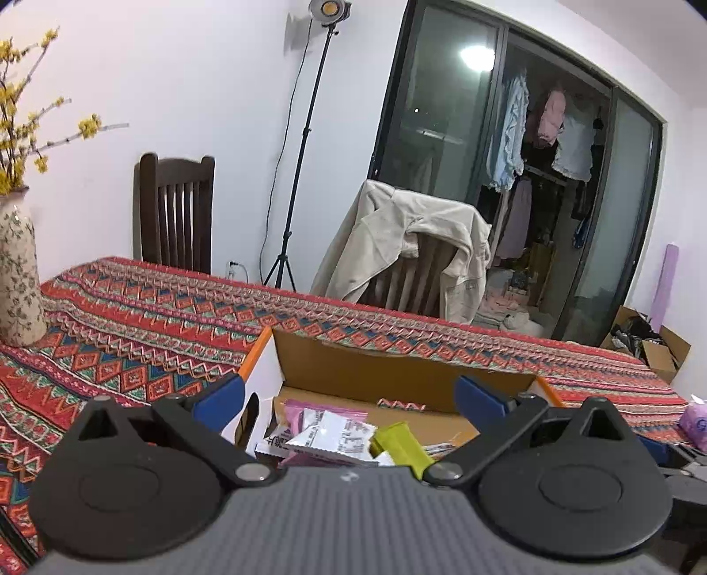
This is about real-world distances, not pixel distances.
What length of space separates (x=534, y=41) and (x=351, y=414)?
258.4 centimetres

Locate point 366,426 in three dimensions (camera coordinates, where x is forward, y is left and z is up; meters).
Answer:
(0.252, -0.013, -0.106)

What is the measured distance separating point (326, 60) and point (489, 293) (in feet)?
9.603

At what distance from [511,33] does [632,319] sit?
239.8cm

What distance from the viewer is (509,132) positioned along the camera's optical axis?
2.150 metres

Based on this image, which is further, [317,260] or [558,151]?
[558,151]

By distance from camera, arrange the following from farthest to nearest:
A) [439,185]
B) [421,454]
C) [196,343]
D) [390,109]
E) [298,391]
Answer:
[439,185]
[390,109]
[196,343]
[298,391]
[421,454]

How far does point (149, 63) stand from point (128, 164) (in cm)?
24.8

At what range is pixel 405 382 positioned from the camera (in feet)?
1.170

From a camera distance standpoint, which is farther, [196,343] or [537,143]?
[537,143]

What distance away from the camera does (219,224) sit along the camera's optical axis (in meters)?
1.209

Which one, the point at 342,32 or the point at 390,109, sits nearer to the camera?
the point at 342,32

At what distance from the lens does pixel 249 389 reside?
0.853 feet

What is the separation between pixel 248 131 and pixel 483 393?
4.639 feet

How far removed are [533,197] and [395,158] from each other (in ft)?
7.141

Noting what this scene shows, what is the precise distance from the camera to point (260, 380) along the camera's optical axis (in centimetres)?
28.8

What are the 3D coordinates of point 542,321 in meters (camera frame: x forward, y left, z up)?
(2.945, -1.945, -0.268)

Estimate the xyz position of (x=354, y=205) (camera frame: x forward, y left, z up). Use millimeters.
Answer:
(1143, -13, 316)

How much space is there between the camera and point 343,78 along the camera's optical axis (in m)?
1.523

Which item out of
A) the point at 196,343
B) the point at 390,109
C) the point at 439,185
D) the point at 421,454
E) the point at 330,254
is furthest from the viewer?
the point at 439,185

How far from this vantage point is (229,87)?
0.946m

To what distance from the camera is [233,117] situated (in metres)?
1.057

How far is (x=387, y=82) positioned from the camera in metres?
1.608
